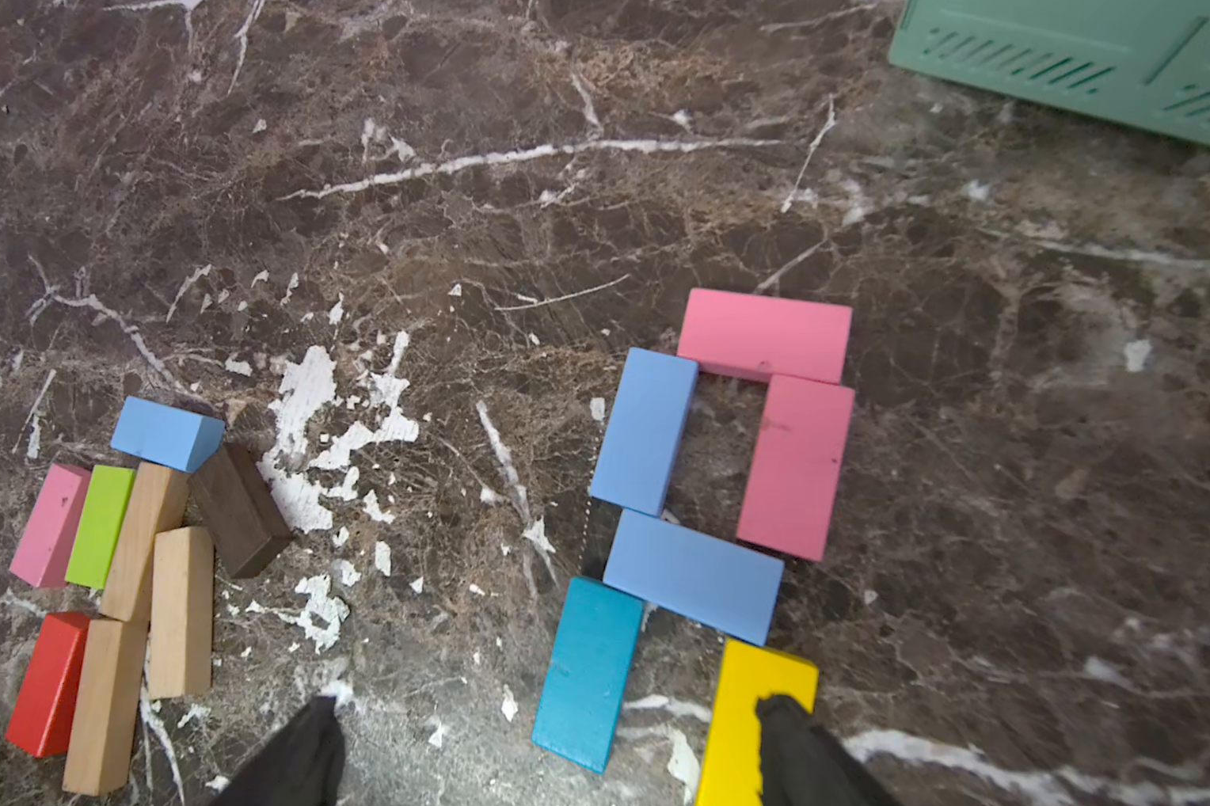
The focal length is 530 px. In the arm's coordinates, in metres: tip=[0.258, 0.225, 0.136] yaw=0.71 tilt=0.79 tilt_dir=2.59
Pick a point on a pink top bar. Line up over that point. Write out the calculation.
Pink top bar: at (764, 334)
Where the gripper would land: (642, 652)
Gap right in the image ≈ 0.055 m
Gap up in the image ≈ 0.112 m
Image right, in the arm's axes = (cos(yaw), sin(yaw)) = (cos(0.71), sin(0.71)) = (0.758, 0.652)
Image up, in the arm's axes = (-sin(yaw), cos(yaw)) = (-0.652, 0.758)
Move = gap right × image right + gap up × image up = 0.055 × (0.758, 0.652) + 0.112 × (-0.652, 0.758) = (-0.031, 0.121) m
New position = tip + move = (0.258, 0.225) + (-0.031, 0.121) = (0.227, 0.346) m
Length of the move = √((-0.031)² + 0.121²) = 0.125 m
Lined up before moving (within 0.02 m)? 0.125 ≥ 0.02, so no
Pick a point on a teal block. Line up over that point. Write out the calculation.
Teal block: at (588, 673)
Where the gripper would land: (642, 652)
Gap right in the image ≈ -0.019 m
Gap up in the image ≈ -0.006 m
Image right, in the arm's axes = (cos(yaw), sin(yaw)) = (cos(0.71), sin(0.71)) = (0.758, 0.652)
Image up, in the arm's axes = (-sin(yaw), cos(yaw)) = (-0.652, 0.758)
Move = gap right × image right + gap up × image up = -0.019 × (0.758, 0.652) + (-0.006) × (-0.652, 0.758) = (-0.010, -0.017) m
New position = tip + move = (0.258, 0.225) + (-0.010, -0.017) = (0.248, 0.208) m
Length of the move = √((-0.010)² + (-0.017)²) = 0.01972 m
Lined up before moving (within 0.02 m)? 0.01972 < 0.02, so yes
